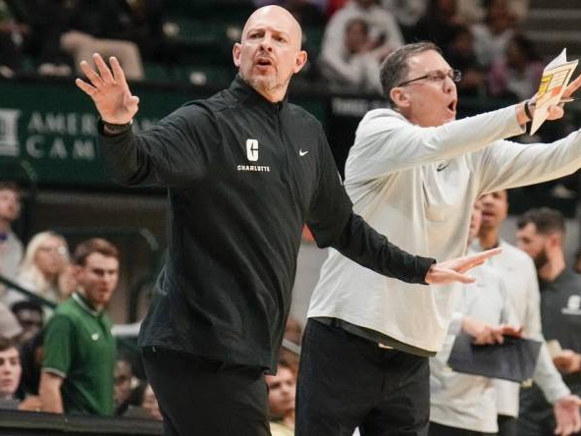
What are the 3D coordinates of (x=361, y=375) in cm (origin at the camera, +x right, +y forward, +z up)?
(25, 1096, -55)

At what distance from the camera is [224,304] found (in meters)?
9.26

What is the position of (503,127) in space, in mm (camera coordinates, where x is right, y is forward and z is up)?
(691, 10183, 294)

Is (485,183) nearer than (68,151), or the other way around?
(485,183)

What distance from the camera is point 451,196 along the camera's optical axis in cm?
1127

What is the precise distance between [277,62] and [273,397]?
685cm

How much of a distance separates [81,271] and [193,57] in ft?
39.5

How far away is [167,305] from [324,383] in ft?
5.96

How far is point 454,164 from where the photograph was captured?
37.6 feet

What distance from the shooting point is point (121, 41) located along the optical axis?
87.2 feet

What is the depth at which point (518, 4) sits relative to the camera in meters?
32.0

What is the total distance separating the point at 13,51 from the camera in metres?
25.5

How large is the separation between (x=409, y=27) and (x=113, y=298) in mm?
4996

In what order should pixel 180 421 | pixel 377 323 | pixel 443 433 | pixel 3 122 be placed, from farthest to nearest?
pixel 3 122
pixel 443 433
pixel 377 323
pixel 180 421

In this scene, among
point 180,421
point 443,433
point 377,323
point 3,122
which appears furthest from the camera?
point 3,122

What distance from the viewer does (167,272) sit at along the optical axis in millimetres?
9443

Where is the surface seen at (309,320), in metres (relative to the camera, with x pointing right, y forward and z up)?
(0.07, 11.33, -0.37)

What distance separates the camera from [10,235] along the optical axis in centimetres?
2244

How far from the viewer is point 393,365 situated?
11.0 metres

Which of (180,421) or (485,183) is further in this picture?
(485,183)

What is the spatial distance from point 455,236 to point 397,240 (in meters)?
0.34

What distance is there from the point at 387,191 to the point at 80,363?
492 cm
